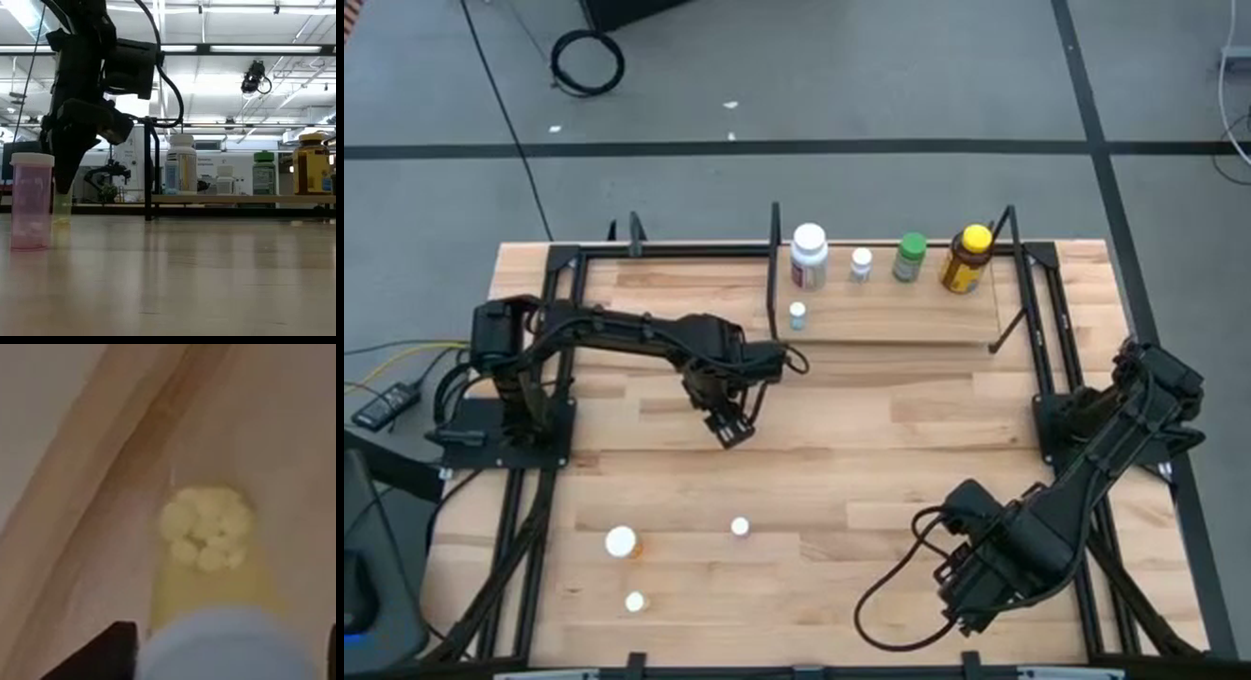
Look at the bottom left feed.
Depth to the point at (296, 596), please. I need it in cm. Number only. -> 14.8
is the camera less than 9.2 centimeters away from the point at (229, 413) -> No.
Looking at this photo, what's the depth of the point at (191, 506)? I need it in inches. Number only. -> 5.4
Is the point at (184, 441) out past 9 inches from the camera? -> No.
